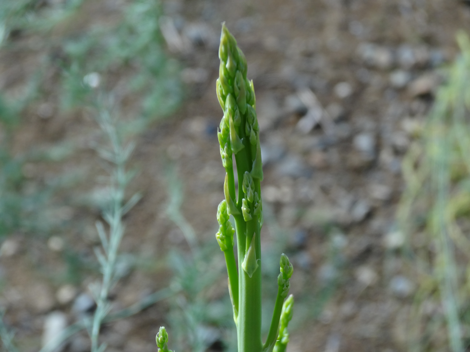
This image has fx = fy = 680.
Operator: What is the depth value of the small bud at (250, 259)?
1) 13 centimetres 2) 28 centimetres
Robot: 2
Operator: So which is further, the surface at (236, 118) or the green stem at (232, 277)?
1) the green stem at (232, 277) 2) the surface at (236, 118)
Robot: 1
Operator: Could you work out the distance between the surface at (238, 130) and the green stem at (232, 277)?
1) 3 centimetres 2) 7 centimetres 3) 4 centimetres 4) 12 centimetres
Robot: 2
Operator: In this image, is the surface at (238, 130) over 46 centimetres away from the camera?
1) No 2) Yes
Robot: 1
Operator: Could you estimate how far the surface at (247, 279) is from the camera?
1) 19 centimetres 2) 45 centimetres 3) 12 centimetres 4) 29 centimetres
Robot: 4
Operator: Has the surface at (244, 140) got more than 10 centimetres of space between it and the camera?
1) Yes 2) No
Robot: 1
